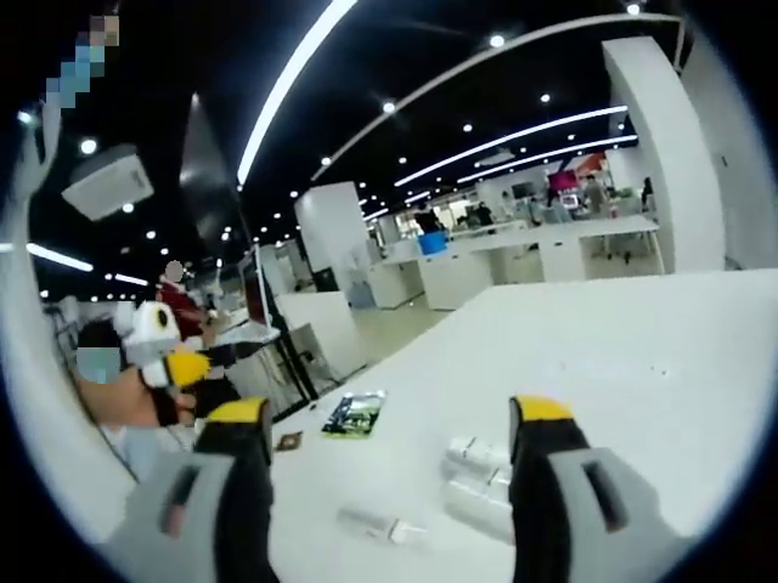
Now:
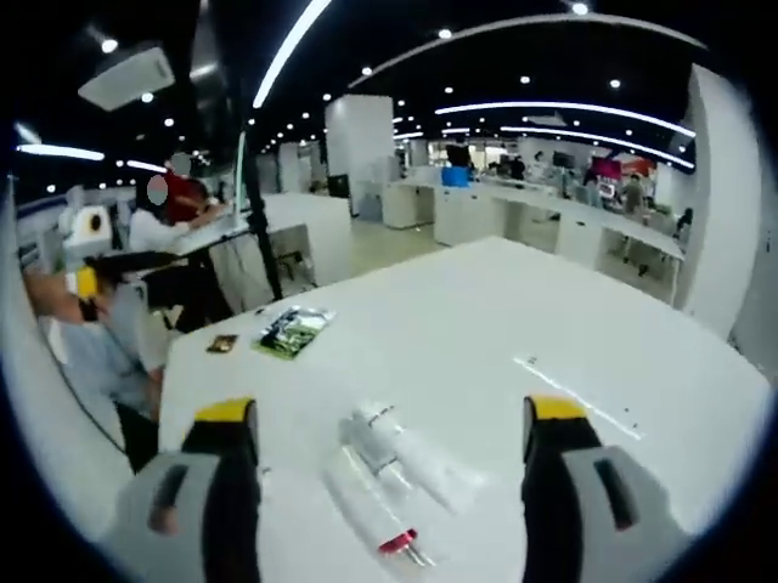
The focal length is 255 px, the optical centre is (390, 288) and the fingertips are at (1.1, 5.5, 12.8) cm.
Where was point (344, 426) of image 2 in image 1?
[444, 466]
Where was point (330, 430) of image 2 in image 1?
[432, 474]
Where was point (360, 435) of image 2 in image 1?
[462, 464]
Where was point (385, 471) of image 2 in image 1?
[494, 481]
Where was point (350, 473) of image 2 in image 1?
[466, 495]
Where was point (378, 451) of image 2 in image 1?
[482, 469]
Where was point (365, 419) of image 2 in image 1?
[458, 454]
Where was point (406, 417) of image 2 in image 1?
[489, 439]
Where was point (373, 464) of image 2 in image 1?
[484, 479]
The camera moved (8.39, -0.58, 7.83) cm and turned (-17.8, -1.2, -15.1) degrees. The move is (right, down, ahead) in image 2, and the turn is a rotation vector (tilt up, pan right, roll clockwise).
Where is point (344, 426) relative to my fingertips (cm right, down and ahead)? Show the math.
In image 1: (444, 466)
Lens distortion: too large to triangulate
Estimated depth ≈ 26.3 cm
Right of the camera ≈ -5.4 cm
Down from the camera ≈ 16.2 cm
Offset = (right, down, depth) - fingertips = (-5.4, 16.2, 26.3) - (1.1, 5.5, 12.8) = (-6.5, 10.7, 13.5) cm
Between the fingers? no
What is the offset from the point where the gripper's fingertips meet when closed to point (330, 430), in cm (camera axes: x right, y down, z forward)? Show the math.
In image 1: (432, 474)
Lens distortion: too large to triangulate
Estimated depth ≈ 28.2 cm
Right of the camera ≈ -7.7 cm
Down from the camera ≈ 18.1 cm
Offset = (right, down, depth) - fingertips = (-7.7, 18.1, 28.2) - (1.1, 5.5, 12.8) = (-8.8, 12.6, 15.4) cm
Between the fingers? no
